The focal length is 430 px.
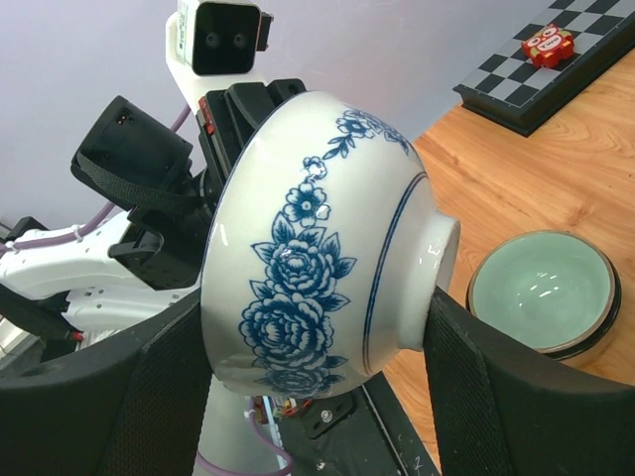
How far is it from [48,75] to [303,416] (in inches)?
21.64

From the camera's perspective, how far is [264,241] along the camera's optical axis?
111 mm

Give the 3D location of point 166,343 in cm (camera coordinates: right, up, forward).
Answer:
(-3.5, -2.4, 10.1)

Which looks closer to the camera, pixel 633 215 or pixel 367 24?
pixel 633 215

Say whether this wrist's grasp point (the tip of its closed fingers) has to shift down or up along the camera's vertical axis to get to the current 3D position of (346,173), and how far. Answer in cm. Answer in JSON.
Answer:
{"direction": "up", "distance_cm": 3.6}

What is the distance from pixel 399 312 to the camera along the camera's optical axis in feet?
0.412

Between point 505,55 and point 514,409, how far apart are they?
70.5 centimetres

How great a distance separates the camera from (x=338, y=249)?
0.112m

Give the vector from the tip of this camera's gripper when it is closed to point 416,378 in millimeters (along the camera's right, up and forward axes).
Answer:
(107, -136, 315)

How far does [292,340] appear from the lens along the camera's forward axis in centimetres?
11.7

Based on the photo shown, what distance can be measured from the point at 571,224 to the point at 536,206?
0.050 m

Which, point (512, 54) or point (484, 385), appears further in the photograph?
point (512, 54)

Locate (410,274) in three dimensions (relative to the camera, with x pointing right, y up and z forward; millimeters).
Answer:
(27, -11, 124)

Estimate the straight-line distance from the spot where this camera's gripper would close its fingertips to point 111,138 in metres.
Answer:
0.203

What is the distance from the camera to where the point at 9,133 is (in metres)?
0.598

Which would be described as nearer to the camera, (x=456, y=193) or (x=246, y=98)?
(x=246, y=98)

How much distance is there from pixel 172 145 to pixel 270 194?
0.689 ft

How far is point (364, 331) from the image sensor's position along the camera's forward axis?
12.1 cm

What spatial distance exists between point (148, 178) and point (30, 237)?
0.790 ft

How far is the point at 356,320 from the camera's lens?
118 mm

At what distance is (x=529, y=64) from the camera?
23.50 inches

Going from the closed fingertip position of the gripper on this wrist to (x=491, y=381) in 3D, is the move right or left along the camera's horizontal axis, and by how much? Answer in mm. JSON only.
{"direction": "right", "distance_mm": 31}

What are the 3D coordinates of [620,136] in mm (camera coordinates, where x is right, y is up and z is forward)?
(360, 121, 483)

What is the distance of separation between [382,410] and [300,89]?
363mm

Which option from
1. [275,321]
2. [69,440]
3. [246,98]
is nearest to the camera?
[69,440]

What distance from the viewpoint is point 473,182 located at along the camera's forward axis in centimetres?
58.3

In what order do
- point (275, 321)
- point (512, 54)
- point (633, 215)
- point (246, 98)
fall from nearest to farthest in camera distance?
point (275, 321), point (246, 98), point (633, 215), point (512, 54)
